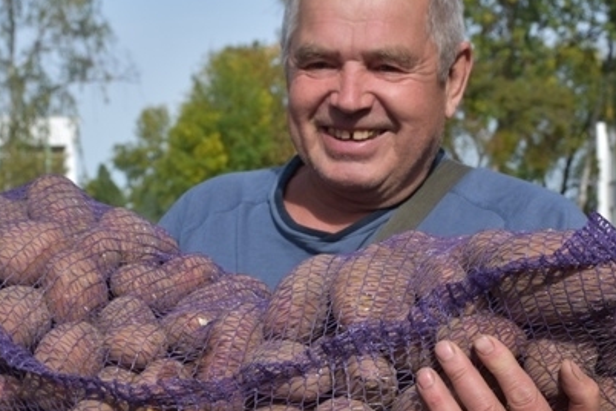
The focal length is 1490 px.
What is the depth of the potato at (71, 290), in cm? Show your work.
Endpoints: (74, 248), (74, 322)
Actual size: about 11.4 cm
Size in pixels = 322 - 248 = 74 px
Distance from the camera = focal length * actual size / size in pixels = 1490 * 11.4 / 74 = 229.5 cm
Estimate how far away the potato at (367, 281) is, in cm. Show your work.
Endpoints: (373, 244), (373, 323)
Actual size: about 11.0 cm
Size in pixels = 323 - 244 = 79 px
Distance from the camera = focal length * actual size / size in pixels = 1490 * 11.0 / 79 = 207.5 cm
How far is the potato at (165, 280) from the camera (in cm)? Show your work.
Endpoints: (110, 291), (221, 272)
Actual size: about 17.6 cm
Size in pixels = sqrt((221 - 110)^2 + (291 - 272)^2) = 113 px
Distance from the camera = focal length * actual size / size in pixels = 1490 * 17.6 / 113 = 232.1 cm
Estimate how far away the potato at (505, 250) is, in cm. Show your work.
Endpoints: (459, 255), (570, 233)
Actual size: about 15.4 cm
Size in pixels = sqrt((570 - 459)^2 + (255 - 233)^2) = 113 px
Distance from the camera = focal length * actual size / size in pixels = 1490 * 15.4 / 113 = 203.1 cm
